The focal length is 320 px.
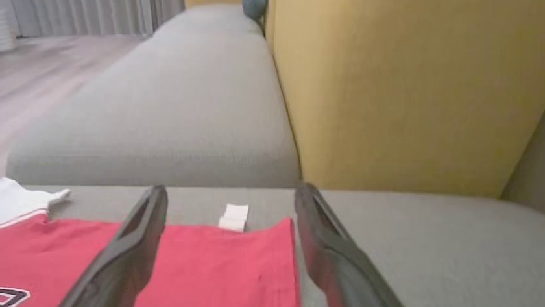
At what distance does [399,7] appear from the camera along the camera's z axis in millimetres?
400

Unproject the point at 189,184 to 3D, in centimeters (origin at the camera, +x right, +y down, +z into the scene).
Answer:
(-14.5, 5.4, 53.9)

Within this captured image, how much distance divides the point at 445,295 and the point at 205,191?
267 mm

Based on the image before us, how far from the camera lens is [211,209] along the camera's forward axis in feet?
1.161

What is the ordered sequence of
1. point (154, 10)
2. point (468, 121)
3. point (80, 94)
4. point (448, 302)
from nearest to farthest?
1. point (448, 302)
2. point (468, 121)
3. point (80, 94)
4. point (154, 10)

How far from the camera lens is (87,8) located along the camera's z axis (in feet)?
10.688

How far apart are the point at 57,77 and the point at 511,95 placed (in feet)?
7.879

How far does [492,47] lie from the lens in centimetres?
42.2

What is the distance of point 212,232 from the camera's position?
0.307m

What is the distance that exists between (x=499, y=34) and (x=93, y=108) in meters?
0.676

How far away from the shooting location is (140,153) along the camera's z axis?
535 millimetres

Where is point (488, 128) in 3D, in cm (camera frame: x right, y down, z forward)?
(29.2, -3.4, 47.6)

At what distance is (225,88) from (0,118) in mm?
1410

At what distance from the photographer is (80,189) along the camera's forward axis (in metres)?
0.379

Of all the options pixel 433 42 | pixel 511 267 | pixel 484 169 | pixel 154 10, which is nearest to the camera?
pixel 511 267

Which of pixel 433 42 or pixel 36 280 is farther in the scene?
pixel 433 42

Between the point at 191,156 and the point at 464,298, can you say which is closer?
the point at 464,298

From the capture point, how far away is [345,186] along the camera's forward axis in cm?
52.1

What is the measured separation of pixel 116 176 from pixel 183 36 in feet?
3.062

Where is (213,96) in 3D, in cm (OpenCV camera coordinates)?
(-13.4, -12.8, 71.3)

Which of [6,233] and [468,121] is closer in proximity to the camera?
[6,233]

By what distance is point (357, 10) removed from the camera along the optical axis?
417 millimetres

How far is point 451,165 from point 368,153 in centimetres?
12.3
